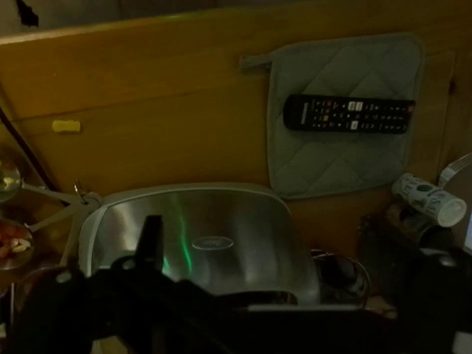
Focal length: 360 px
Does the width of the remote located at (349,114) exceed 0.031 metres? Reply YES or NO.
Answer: YES
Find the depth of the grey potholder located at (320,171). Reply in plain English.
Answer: Along the camera's viewing axis, the grey potholder located at (320,171) is 506 millimetres out.
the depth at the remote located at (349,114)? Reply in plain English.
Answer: The remote located at (349,114) sits 455 millimetres from the camera.
